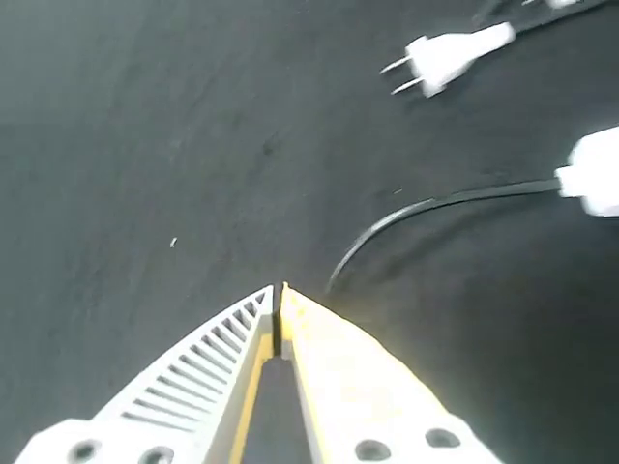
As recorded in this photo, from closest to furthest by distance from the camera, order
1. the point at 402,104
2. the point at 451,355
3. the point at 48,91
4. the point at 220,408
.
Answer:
the point at 220,408
the point at 451,355
the point at 402,104
the point at 48,91

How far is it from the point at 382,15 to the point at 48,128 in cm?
19.9

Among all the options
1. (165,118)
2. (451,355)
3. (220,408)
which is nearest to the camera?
(220,408)

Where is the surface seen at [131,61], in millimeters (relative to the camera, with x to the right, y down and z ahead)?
(-96, -94, 253)

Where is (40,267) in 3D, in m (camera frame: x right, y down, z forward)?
(-0.140, 0.022, 0.240)

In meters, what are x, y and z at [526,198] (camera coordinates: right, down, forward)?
(0.091, -0.011, 0.177)

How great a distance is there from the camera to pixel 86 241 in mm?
234

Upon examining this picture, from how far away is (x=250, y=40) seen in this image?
9.15 inches

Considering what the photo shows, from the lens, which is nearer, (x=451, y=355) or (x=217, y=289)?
(x=451, y=355)

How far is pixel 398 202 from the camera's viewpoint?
0.191 m

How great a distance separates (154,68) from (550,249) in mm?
217

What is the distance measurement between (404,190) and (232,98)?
0.333 ft

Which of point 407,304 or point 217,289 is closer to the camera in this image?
point 407,304

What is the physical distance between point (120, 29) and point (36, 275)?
0.150m

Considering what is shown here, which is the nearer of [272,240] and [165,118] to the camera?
[272,240]

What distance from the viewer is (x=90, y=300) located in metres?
0.225

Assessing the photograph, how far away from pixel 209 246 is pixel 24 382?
0.121 m

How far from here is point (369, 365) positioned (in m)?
0.092

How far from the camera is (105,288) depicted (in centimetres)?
22.4

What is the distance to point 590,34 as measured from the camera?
185 mm

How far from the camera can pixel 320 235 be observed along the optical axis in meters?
0.198

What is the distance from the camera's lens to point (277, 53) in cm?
22.6
